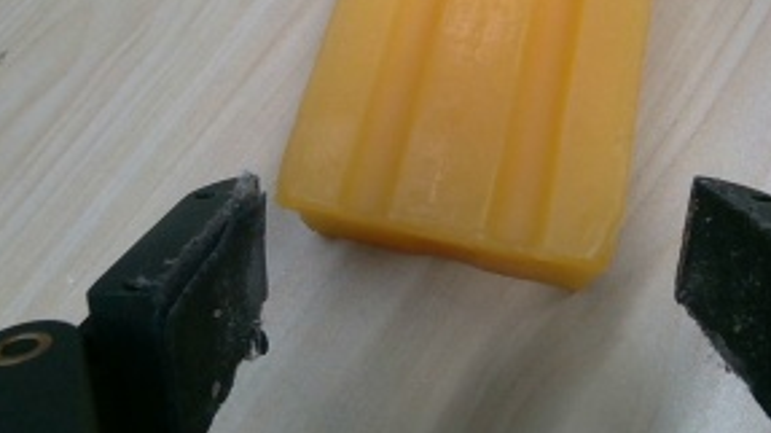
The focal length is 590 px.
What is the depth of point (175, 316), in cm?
6.6
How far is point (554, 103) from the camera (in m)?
0.125
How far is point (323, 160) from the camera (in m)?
0.125
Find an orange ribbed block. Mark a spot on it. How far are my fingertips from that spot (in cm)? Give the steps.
Where the fingertips would meet: at (471, 213), depth: about 11.4 cm
Orange ribbed block: at (458, 154), depth: about 12.3 cm
Ahead = object depth - fingertip depth = 12.3 - 11.4 = 0.9 cm
Right of the fingertips: about -0.2 cm
Down from the fingertips: about -1.2 cm
Straight-line distance = sqrt(ahead^2 + right^2 + down^2) = sqrt(0.9^2 + (-0.2)^2 + (-1.2)^2) = 1.5 cm
